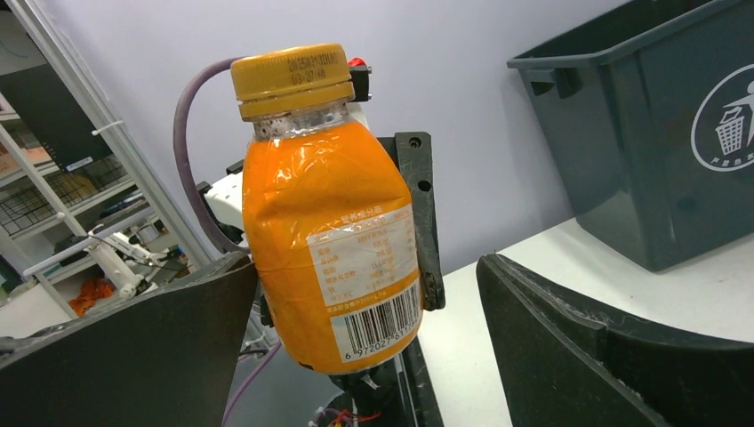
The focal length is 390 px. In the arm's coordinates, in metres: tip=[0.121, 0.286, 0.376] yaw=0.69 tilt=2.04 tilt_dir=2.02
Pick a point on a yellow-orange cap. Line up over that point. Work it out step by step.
Yellow-orange cap: at (292, 76)
Where the gripper would land: (366, 260)
Offset right in the picture ~ 0.008 m (as if seen from straight overhead; perspective puts the point's pixel left of the landing spot)
Offset up in the picture ~ -0.006 m (as if seen from straight overhead; perspective puts the point's pixel above the landing spot)
Picture right, in the arm's axes = (cos(yaw), sin(yaw)) = (cos(0.69), sin(0.69)) = (0.771, 0.637)
Picture up, in the arm's axes = (-sin(yaw), cos(yaw)) = (-0.637, 0.771)
Move = offset right * picture right + offset up * picture up = 0.008 * (0.771, 0.637) + (-0.006) * (-0.637, 0.771) = (0.010, 0.000) m
New position = tip + move = (0.121, 0.286) + (0.010, 0.000) = (0.131, 0.286) m
Distance to move = sqrt(0.010**2 + 0.000**2) = 0.010 m
Already lined up (within 0.02 m)? 0.010 < 0.02, so yes
